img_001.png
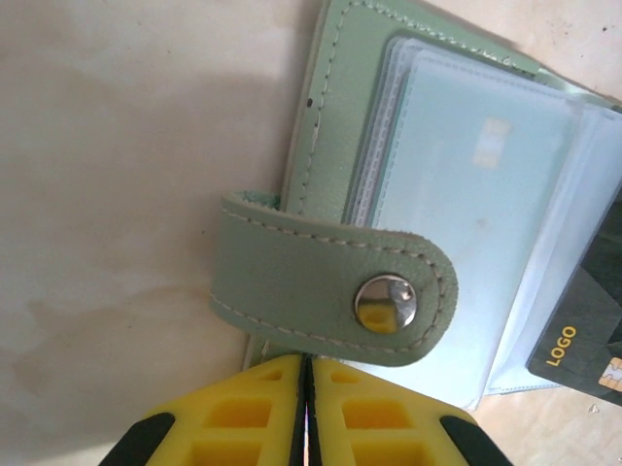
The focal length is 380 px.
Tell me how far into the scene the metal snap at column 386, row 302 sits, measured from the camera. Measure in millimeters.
59
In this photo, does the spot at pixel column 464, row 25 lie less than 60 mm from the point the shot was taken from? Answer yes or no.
No.
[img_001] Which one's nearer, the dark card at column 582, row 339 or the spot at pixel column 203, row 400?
spot at pixel column 203, row 400
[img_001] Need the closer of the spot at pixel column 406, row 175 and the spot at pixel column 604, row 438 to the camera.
spot at pixel column 406, row 175
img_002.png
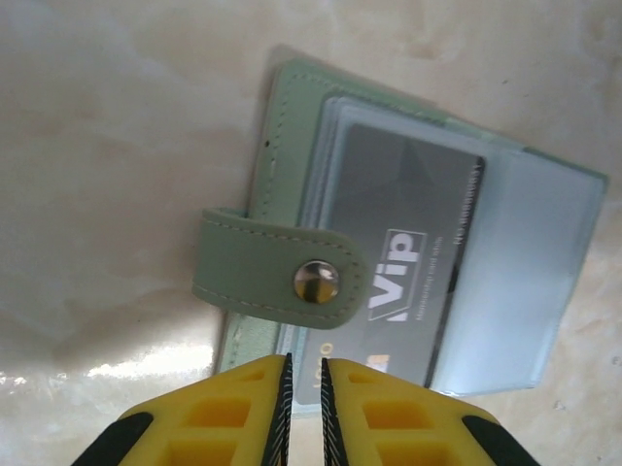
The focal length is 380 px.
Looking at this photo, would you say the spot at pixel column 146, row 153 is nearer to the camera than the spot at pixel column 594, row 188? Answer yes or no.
Yes.
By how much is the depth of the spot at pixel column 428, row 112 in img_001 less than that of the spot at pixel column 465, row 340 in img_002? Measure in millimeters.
69
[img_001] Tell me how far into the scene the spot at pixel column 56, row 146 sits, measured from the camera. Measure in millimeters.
62
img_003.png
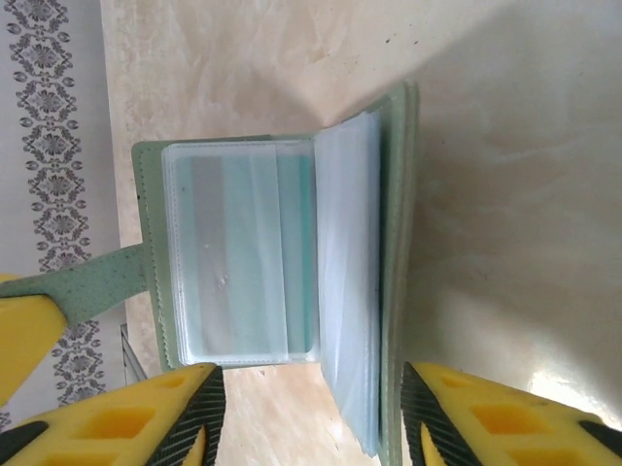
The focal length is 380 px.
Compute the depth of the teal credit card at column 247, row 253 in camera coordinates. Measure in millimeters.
136
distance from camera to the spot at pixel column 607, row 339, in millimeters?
87
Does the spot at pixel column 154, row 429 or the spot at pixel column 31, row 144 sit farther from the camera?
spot at pixel column 31, row 144
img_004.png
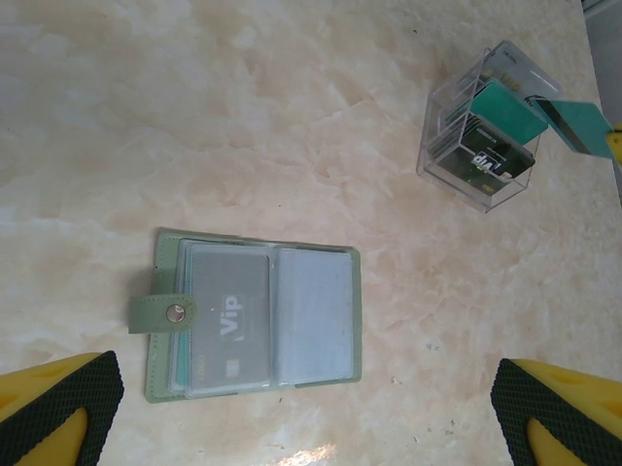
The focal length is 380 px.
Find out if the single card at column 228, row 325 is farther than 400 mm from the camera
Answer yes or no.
No.
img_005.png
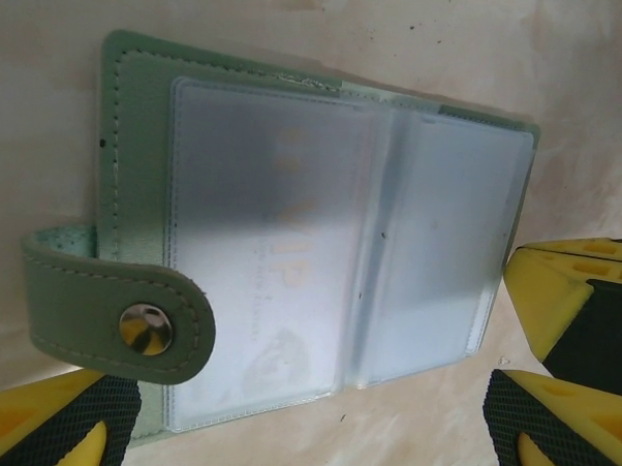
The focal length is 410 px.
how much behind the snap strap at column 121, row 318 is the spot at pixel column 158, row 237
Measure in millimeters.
30
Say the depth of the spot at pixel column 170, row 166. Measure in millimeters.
96
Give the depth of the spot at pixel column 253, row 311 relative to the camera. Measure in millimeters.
116
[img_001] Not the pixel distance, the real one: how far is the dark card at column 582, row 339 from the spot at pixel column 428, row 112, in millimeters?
105
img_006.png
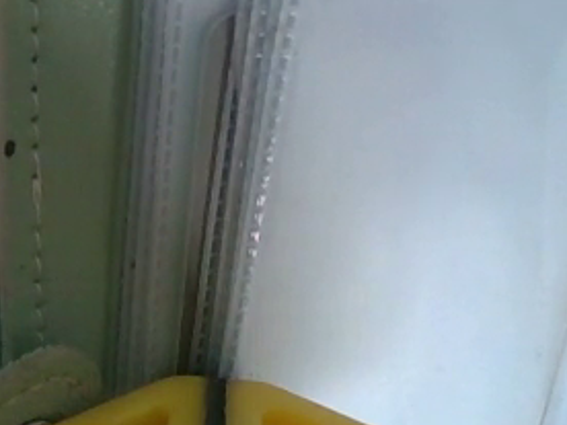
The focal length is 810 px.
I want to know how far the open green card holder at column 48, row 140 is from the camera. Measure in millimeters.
78
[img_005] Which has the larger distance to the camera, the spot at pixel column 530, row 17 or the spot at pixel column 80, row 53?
spot at pixel column 530, row 17
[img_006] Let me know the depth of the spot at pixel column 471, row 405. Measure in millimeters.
117
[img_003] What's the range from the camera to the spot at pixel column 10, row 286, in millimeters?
131
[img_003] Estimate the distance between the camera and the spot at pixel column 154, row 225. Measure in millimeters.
136
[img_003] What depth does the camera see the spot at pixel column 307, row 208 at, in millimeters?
132
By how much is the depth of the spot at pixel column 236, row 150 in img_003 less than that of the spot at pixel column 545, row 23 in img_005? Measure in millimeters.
21
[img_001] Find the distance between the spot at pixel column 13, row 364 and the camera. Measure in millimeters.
70
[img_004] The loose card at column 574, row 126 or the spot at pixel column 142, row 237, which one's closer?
spot at pixel column 142, row 237
